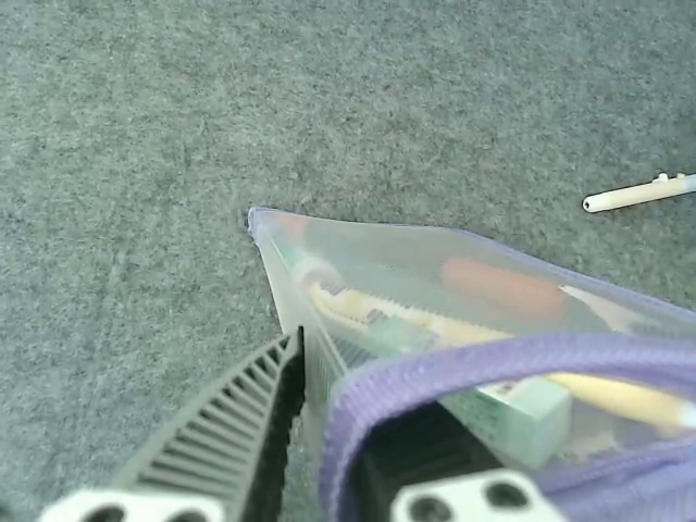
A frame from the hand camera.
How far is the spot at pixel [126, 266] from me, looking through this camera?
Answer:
10.4 inches
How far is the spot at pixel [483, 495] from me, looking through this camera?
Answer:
2.9 inches
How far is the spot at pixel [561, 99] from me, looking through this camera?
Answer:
14.0 inches
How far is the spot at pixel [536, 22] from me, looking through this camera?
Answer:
14.6 inches
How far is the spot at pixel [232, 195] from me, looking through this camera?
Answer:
11.3 inches
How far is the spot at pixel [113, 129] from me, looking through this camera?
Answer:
11.1 inches
